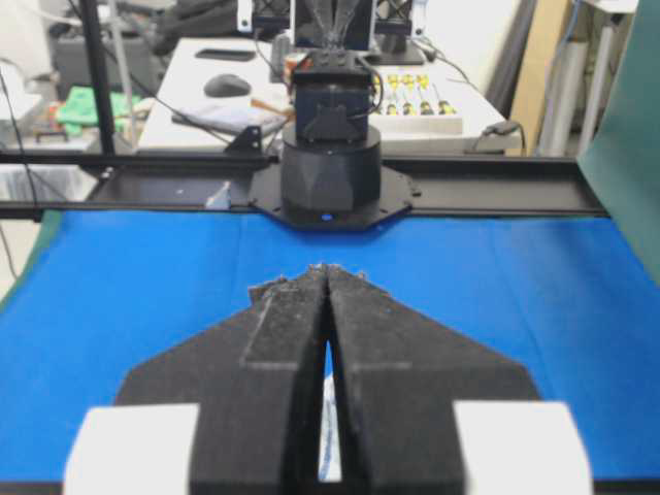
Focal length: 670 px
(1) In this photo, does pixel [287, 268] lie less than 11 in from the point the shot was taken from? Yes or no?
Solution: No.
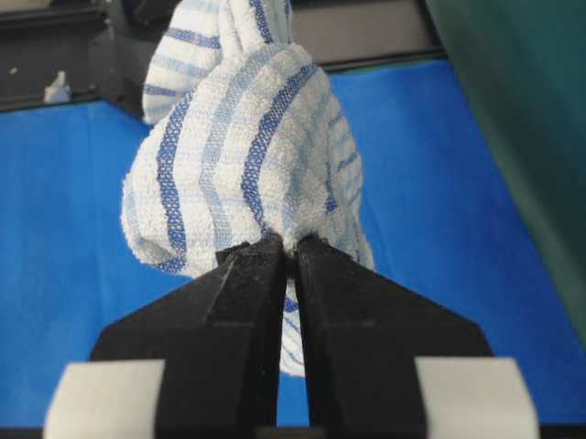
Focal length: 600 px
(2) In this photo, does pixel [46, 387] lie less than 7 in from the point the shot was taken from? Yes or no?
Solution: No.
